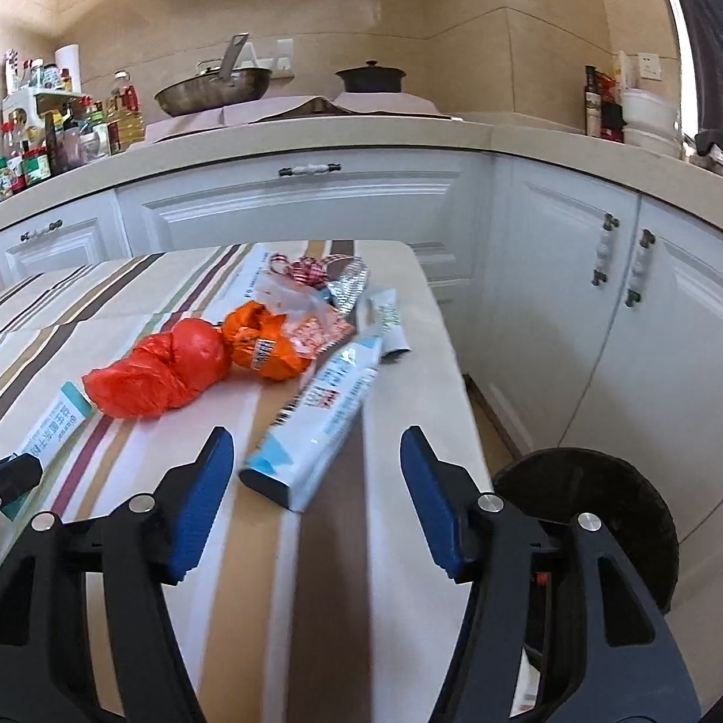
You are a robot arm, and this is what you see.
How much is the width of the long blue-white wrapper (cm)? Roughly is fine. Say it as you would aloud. Three centimetres
